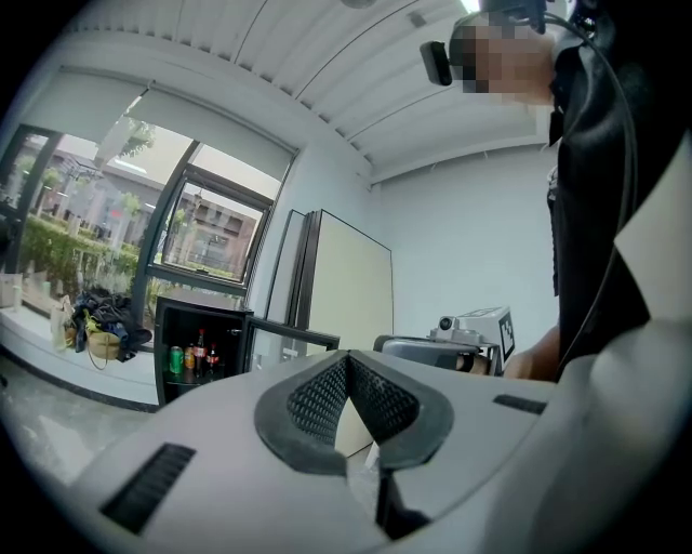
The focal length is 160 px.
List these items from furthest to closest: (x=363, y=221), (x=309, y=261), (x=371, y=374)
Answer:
(x=363, y=221) → (x=309, y=261) → (x=371, y=374)

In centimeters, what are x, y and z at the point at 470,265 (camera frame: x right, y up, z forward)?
(97.4, 8.5, 111.5)

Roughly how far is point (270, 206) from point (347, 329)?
1256 millimetres

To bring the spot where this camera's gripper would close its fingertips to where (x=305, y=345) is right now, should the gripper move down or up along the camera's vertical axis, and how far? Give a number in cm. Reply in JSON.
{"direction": "down", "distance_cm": 20.6}

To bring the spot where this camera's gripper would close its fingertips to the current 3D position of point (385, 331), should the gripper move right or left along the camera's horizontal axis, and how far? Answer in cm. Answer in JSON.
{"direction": "right", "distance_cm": 31.8}

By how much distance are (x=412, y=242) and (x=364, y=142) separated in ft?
4.26

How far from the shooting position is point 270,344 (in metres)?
0.57

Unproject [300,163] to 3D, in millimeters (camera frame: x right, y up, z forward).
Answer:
(-435, 1030, 1294)

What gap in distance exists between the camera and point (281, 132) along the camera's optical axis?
124.9 cm

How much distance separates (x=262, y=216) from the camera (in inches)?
52.30

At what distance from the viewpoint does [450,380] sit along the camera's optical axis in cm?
6.1

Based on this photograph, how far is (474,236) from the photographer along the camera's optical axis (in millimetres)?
1134

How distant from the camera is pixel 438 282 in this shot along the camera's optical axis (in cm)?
126.5

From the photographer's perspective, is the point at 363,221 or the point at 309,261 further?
the point at 363,221

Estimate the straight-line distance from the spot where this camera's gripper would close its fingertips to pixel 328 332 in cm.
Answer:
93.2

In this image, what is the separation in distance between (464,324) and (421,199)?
1706 mm

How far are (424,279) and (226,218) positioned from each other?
180.2 centimetres

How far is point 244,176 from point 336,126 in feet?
3.75

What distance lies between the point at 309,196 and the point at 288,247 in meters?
0.53

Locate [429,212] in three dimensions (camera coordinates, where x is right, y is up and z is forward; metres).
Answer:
(0.799, 0.621, 1.436)

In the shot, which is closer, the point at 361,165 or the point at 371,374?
the point at 371,374

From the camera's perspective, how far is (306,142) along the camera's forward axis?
53.01 inches

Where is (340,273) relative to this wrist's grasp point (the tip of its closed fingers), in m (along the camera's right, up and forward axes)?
(-0.061, 0.076, 1.025)

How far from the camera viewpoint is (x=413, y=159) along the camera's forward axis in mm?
1592

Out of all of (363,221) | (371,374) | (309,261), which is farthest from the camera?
(363,221)

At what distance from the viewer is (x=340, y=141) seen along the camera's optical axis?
1.56m
